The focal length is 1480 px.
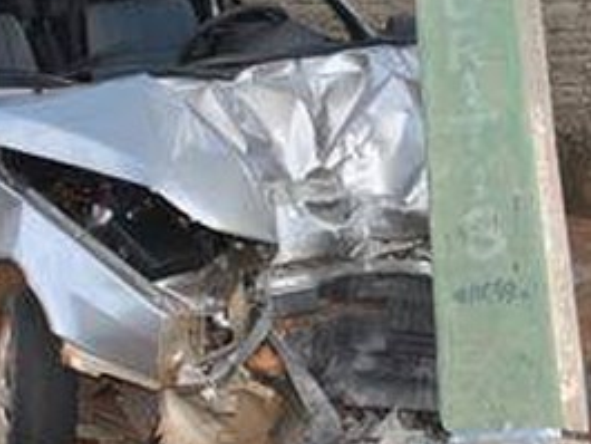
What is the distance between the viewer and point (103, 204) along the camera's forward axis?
469cm

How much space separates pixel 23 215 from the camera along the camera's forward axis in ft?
15.2

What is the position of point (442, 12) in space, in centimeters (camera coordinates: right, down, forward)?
(40, -57, 400)

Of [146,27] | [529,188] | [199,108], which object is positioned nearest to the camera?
[529,188]

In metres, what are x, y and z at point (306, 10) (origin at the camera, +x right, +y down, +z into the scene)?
(0.06, -1.10, 7.70)

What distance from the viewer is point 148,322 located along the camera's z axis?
13.7ft

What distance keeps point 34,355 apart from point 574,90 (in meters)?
3.49

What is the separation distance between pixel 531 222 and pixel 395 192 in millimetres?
962

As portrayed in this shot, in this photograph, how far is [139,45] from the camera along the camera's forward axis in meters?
5.95

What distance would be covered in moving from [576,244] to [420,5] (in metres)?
2.96

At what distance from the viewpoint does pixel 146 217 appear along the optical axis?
466 centimetres

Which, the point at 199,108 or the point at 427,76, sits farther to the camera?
the point at 199,108

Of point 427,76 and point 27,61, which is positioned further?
point 27,61

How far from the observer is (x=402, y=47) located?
18.6 feet

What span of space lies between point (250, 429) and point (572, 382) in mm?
935

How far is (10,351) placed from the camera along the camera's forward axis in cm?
465

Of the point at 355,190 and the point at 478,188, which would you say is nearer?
the point at 478,188

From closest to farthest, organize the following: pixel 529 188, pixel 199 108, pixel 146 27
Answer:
pixel 529 188 → pixel 199 108 → pixel 146 27

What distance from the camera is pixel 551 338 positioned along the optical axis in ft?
13.0

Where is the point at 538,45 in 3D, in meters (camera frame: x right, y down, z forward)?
(0.69, -0.50, 4.18)

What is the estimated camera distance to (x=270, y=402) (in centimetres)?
429

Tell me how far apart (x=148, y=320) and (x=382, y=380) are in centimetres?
74

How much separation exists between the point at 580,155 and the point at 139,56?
241 cm
